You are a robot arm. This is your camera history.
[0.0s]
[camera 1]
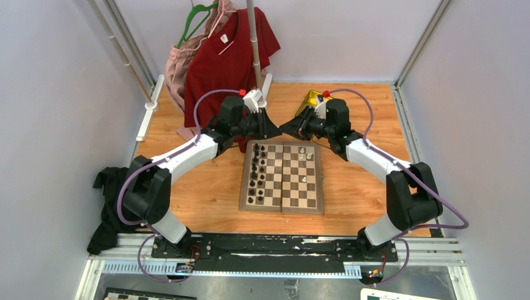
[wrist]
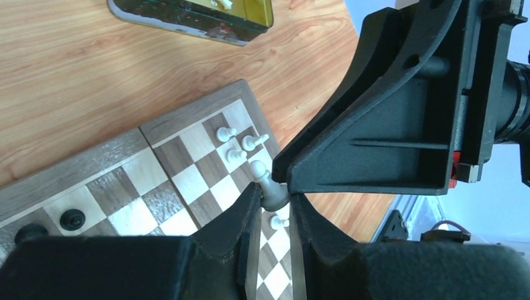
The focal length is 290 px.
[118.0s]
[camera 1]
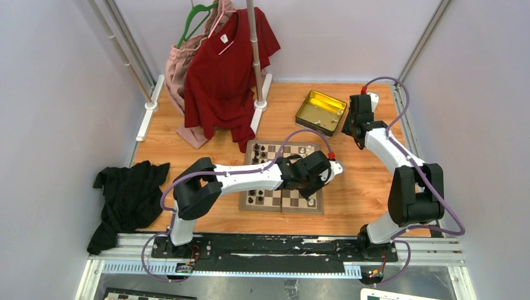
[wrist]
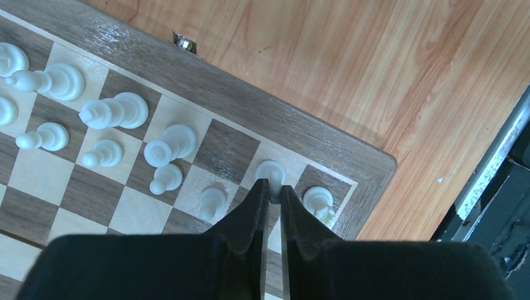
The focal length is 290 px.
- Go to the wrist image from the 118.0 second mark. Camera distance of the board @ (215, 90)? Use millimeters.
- 163 millimetres
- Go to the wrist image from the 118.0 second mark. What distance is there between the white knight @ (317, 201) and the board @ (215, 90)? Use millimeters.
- 86 millimetres
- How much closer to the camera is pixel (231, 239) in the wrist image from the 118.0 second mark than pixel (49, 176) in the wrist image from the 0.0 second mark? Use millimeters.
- 137 millimetres
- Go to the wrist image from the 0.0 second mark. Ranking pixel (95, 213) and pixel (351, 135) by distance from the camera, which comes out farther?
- pixel (95, 213)
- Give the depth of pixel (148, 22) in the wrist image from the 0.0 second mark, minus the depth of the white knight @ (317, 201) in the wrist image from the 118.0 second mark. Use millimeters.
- 131 millimetres
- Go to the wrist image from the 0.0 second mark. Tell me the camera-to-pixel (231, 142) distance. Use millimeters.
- 324 millimetres
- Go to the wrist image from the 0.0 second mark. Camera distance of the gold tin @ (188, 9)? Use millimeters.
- 290 millimetres
